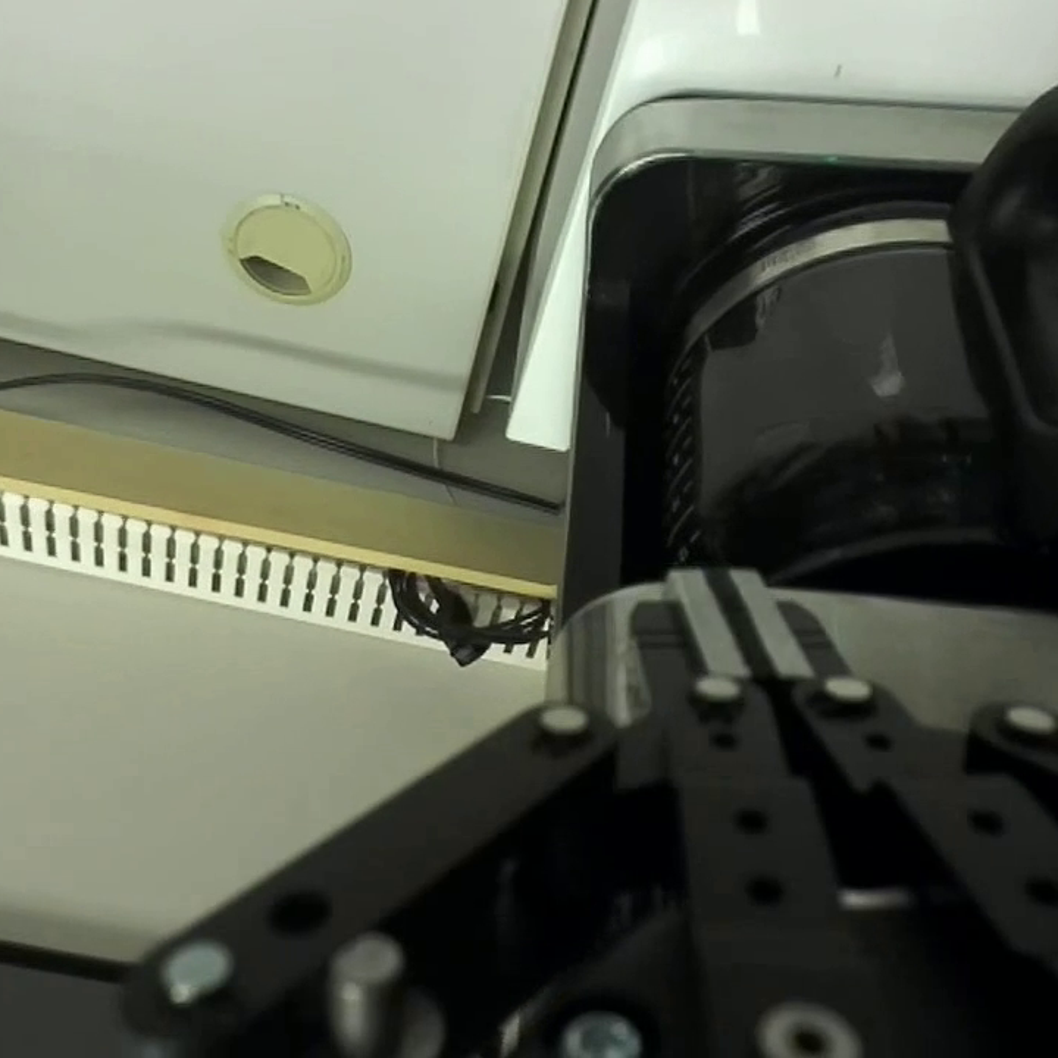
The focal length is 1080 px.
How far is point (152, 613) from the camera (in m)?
0.625
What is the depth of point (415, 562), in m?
0.591
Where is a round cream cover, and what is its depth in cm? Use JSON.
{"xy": [293, 237], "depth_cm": 61.7}
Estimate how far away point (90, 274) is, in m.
0.650
